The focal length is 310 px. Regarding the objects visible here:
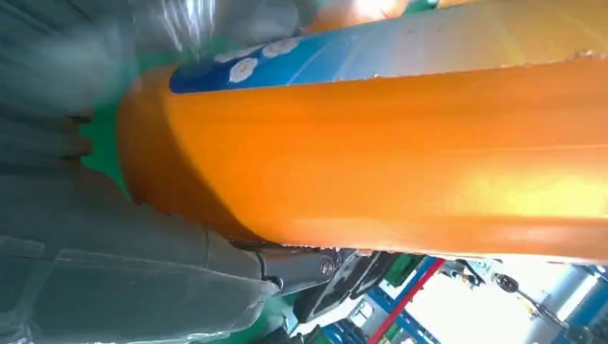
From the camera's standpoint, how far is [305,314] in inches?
26.12

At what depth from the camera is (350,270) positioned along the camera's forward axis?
0.73m
